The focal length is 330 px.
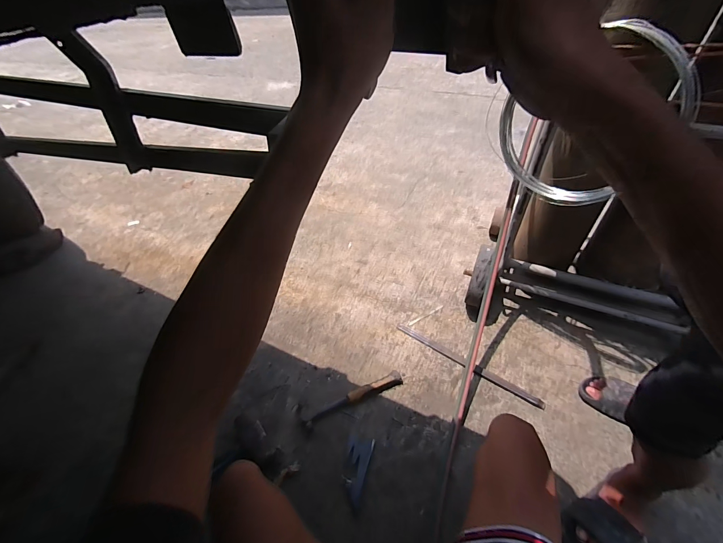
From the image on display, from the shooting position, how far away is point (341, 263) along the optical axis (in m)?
1.46

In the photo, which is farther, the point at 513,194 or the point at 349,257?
the point at 349,257

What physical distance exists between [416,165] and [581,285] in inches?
48.83

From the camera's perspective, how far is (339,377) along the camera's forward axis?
3.558 ft

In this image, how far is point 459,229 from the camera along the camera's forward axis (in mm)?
1598

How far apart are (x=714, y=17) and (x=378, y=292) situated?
3.694 ft

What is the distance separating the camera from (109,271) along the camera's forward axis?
147.1cm

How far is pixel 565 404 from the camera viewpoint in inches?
39.02

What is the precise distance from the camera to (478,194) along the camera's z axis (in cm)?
177.4

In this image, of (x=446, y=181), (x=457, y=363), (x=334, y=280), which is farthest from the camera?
(x=446, y=181)

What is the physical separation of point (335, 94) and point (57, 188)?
2.66 meters

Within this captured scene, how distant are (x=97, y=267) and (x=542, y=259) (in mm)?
1896

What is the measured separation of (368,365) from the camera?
1.11 meters

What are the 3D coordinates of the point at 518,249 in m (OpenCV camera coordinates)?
(0.595, -0.085, 1.247)

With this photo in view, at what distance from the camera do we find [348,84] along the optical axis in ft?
0.67

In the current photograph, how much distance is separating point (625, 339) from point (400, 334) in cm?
73.8

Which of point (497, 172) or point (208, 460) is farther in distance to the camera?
point (497, 172)

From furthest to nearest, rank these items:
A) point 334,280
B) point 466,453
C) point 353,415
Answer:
point 334,280 > point 353,415 > point 466,453

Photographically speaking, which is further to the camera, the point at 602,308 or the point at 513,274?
the point at 513,274

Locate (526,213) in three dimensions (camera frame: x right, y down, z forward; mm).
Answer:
(563, -198, 1118)

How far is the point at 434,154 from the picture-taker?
2.17m

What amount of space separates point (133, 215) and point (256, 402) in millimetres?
1365

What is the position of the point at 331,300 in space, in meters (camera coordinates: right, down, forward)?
(-0.120, 0.117, 1.321)
